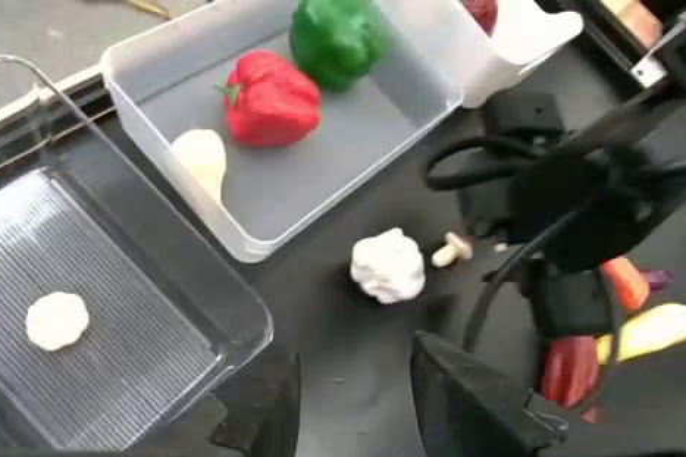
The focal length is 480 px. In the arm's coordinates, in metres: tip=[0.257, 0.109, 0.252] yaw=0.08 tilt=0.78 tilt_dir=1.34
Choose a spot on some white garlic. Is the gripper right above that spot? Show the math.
White garlic: at (388, 268)
Spot straight below the gripper: (223, 427)
Error right in the image ≈ 0.114 m
Error up in the image ≈ 0.117 m
Image right, in the arm's axes = (cos(yaw), sin(yaw)) = (cos(0.08), sin(0.08)) = (0.997, 0.080)
Image up, in the arm's axes = (-sin(yaw), cos(yaw)) = (-0.080, 0.997)
Move = error right × image right + error up × image up = 0.114 × (0.997, 0.080) + 0.117 × (-0.080, 0.997) = (0.104, 0.126) m
Target = tip + move = (0.257, 0.109) + (0.104, 0.126) = (0.361, 0.235) m
Length of the move = √(0.104² + 0.126²) = 0.163 m
Lined up (within 0.02 m)? 0.163 ≥ 0.02, so no
